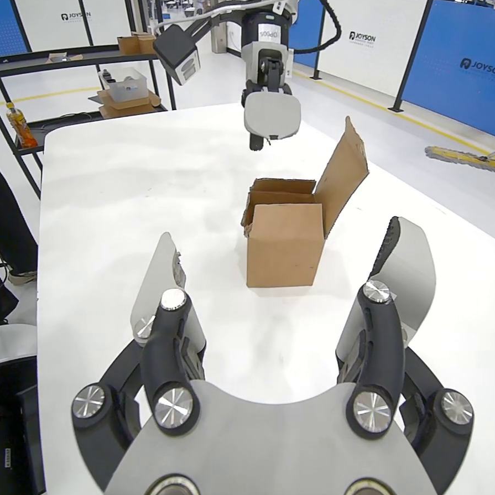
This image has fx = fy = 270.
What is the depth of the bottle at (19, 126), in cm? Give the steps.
True size ~ 19.8 cm
Edge pixels: (7, 102), (30, 147)
Apparent size = sqrt((30 - 7)**2 + (147 - 102)**2) = 51 px
Depth = focal length * true size / apparent size = 270 * 19.8 / 51 = 104.8 cm
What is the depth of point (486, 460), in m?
0.201
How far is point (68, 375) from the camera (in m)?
0.237
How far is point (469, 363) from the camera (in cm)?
26.1
